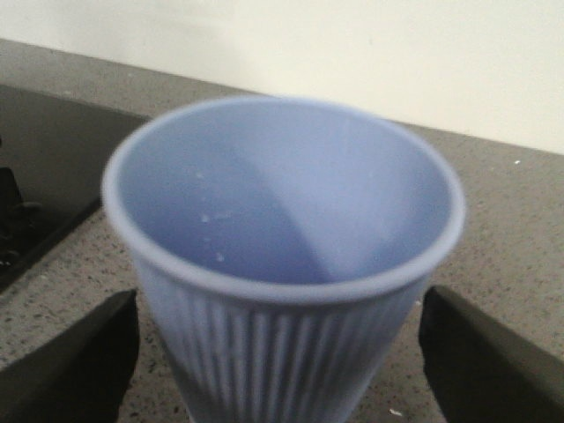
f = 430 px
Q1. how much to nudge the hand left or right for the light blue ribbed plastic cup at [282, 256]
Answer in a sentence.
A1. The side-to-side move that centers the gripper on the light blue ribbed plastic cup at [282, 256] is 0.001 metres left.

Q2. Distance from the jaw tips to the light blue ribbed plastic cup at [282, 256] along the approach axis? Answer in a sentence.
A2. The approach-axis offset between the TCP and the light blue ribbed plastic cup at [282, 256] is 0.032 metres.

